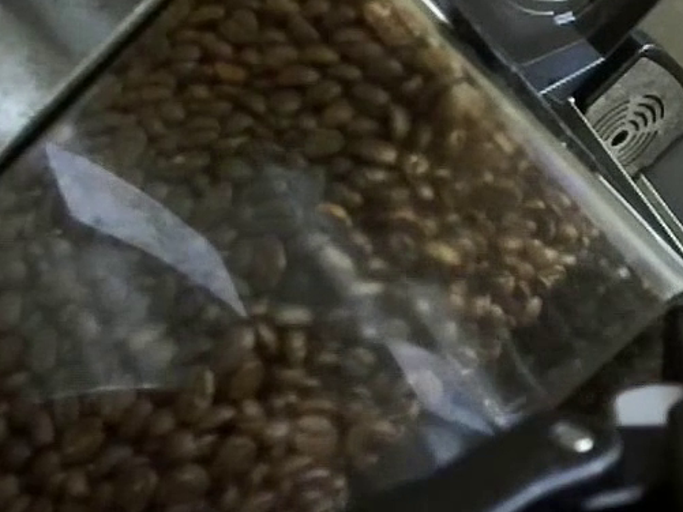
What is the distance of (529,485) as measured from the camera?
4.27 inches

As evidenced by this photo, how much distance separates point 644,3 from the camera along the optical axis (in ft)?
2.40

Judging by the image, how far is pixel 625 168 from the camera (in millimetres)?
881

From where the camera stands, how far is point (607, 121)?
0.81 metres

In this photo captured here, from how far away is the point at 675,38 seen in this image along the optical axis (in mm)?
801

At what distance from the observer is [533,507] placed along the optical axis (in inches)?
4.26

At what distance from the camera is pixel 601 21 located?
0.73 m

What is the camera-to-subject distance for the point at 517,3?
68.4 centimetres
